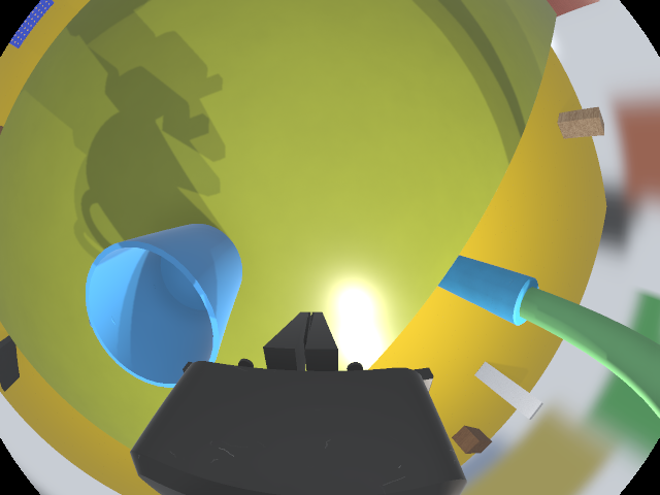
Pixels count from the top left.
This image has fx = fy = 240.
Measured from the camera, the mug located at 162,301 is 0.168 m away.
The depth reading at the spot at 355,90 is 0.202 m.
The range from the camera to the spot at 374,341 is 0.255 m.
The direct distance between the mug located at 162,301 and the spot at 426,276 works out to 0.274 m.
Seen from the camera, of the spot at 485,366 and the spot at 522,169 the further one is the spot at 485,366.
